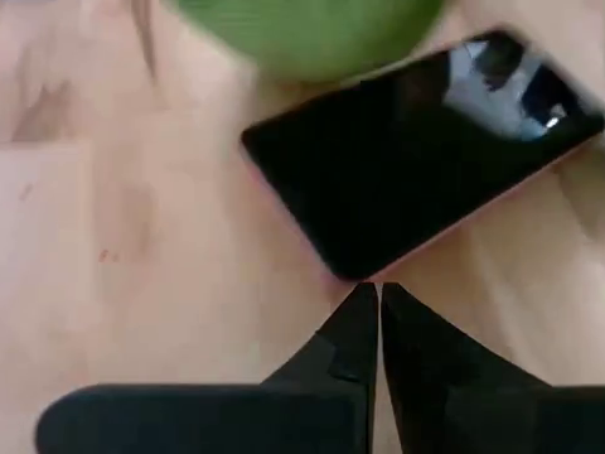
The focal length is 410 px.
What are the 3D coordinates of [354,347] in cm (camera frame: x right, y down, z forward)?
(0.9, 2.0, 6.8)

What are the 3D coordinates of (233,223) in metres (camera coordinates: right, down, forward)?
(-0.025, -0.001, 0.156)

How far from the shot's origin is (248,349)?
13.3 cm

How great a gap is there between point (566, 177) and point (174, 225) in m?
0.17

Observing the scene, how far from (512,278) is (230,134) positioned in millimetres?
129

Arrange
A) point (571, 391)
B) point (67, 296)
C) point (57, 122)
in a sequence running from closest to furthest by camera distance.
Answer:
point (571, 391) < point (67, 296) < point (57, 122)

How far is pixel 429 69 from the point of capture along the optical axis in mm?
196

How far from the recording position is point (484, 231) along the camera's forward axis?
6.32 inches

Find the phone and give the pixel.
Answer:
(422, 144)

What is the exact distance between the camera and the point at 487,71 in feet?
0.65

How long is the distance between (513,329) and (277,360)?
86 millimetres

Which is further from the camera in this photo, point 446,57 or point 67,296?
point 446,57

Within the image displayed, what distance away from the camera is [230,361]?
131mm

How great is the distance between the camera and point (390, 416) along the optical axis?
0.405 ft

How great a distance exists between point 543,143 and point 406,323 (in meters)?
0.15

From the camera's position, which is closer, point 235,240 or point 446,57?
point 235,240

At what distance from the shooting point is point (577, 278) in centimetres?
15.4

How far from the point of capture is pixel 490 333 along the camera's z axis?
14.0cm
